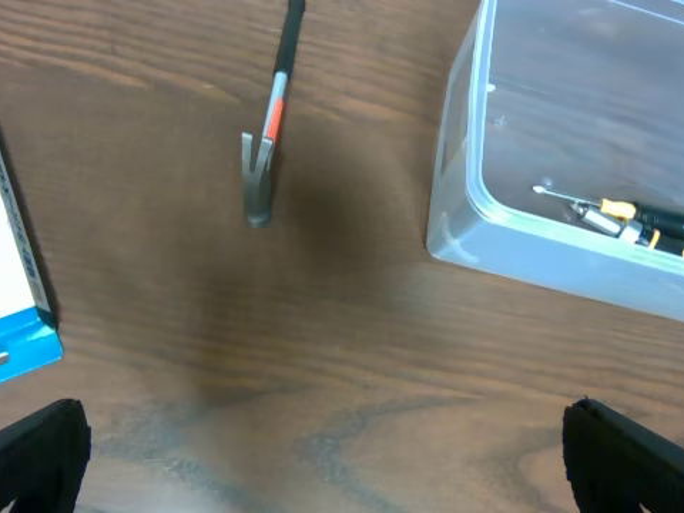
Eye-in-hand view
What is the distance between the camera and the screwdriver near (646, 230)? About 32.2 centimeters.
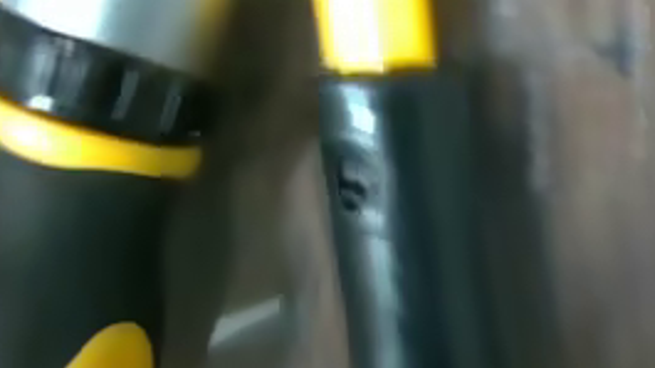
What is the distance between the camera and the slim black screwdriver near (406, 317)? About 8.9 centimeters.
